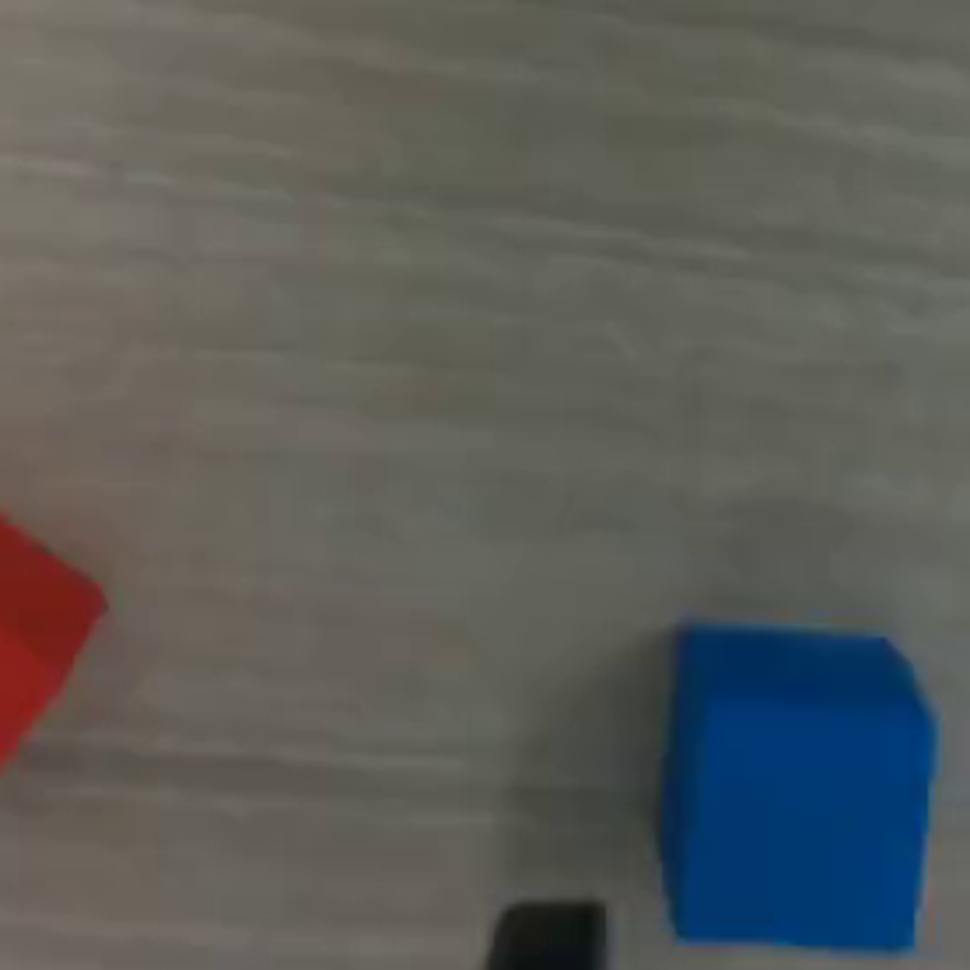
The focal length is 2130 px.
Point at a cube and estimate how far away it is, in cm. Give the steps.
Position in the image: (800, 744)
Endpoints: (787, 943), (809, 632)
Size in the image = sqrt((809 - 787)**2 + (943 - 632)**2) = 312 px
Physical size ~ 3.3 cm
Distance from the camera = focal length * physical size / size in the image = 2130 * 3.3 / 312 = 22.5 cm
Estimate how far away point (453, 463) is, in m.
0.236
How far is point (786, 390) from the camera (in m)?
0.240
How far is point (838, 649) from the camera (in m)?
0.240
